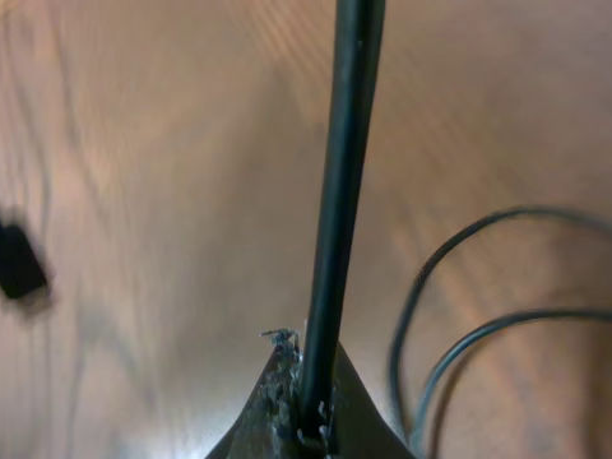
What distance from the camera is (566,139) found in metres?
0.240

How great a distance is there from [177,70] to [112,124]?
7.8cm

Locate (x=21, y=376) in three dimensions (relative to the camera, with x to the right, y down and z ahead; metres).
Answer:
(-0.214, 0.110, 0.305)

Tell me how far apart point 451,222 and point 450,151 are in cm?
4.8

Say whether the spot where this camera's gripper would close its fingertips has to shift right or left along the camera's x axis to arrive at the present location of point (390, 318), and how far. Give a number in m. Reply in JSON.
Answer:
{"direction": "right", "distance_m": 0.049}

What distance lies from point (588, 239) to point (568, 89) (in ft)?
0.316

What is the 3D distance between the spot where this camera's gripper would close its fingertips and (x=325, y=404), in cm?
2.7

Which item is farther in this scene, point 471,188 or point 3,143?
point 3,143

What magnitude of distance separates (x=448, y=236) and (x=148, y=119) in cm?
27.4

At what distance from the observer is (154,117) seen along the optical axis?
1.187 ft

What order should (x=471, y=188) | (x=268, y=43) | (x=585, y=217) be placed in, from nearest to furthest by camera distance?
(x=585, y=217)
(x=471, y=188)
(x=268, y=43)

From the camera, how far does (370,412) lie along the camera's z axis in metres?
0.068

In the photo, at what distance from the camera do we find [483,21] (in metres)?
0.289

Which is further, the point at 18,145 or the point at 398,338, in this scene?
the point at 18,145

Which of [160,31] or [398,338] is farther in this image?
[160,31]

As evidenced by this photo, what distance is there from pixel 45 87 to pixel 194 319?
1.115ft

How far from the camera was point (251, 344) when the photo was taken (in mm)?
255

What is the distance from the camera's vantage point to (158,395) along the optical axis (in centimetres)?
26.2

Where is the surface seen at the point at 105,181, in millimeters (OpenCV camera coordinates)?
(-173, -41, 352)

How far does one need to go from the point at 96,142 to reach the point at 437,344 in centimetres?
33.6

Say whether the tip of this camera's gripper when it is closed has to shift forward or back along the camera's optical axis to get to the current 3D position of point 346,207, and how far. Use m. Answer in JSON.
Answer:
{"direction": "back", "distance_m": 0.030}

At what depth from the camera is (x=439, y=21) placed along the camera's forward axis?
0.988ft

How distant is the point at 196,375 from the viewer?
259 mm

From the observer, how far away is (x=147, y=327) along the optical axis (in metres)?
0.284

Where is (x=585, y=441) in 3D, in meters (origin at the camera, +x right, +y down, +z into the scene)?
(0.126, 0.096, 0.187)

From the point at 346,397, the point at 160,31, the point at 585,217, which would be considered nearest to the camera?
the point at 346,397

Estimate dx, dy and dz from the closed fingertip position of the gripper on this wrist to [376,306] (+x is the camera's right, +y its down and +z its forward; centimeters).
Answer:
(4.2, 1.0, 14.4)
